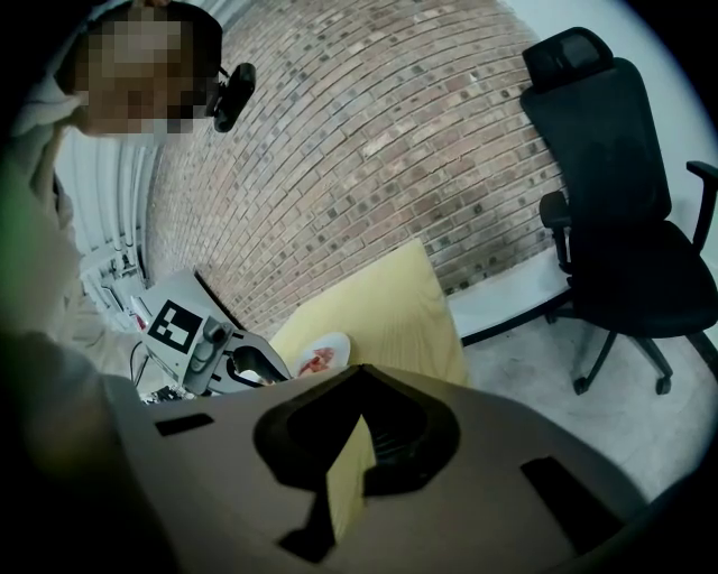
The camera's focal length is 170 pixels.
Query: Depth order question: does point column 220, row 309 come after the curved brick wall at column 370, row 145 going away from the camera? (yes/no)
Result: Yes.
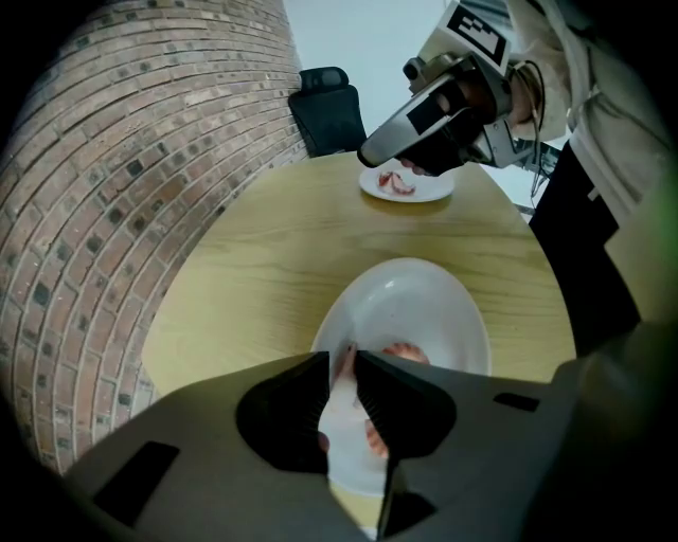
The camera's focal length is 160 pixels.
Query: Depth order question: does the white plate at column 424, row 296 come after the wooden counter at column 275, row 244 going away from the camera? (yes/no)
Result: No.
